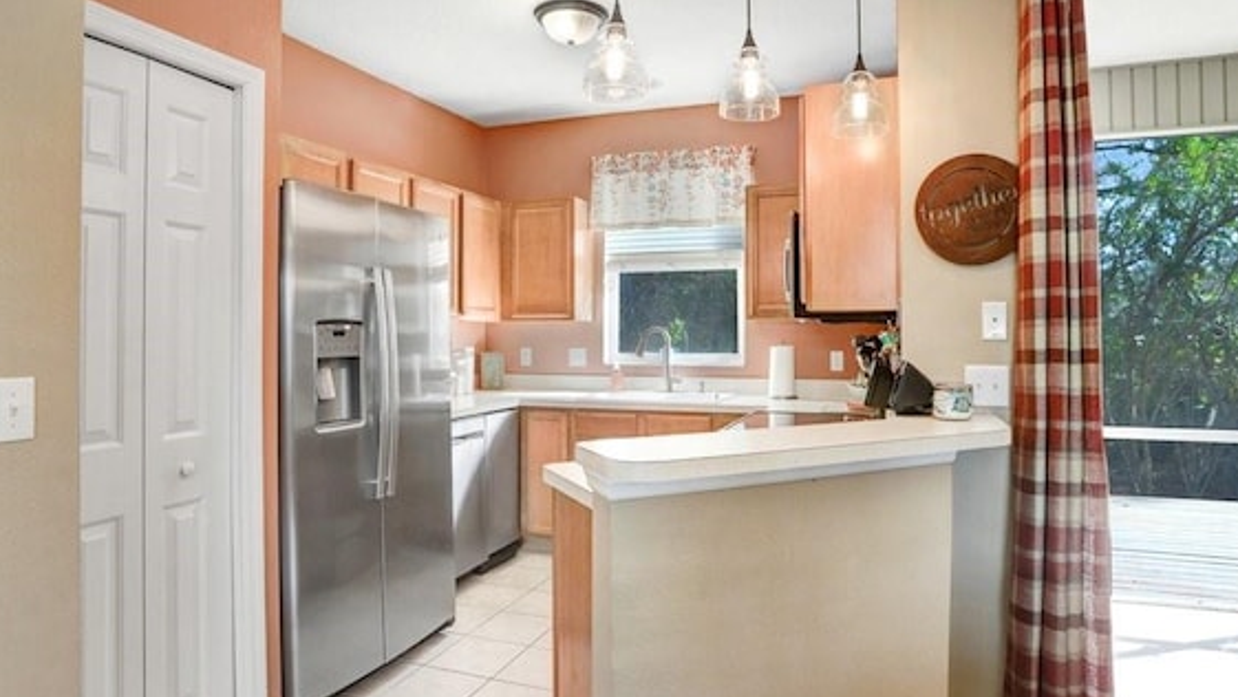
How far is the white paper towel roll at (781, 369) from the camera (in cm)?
407.0
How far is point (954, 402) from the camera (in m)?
1.915
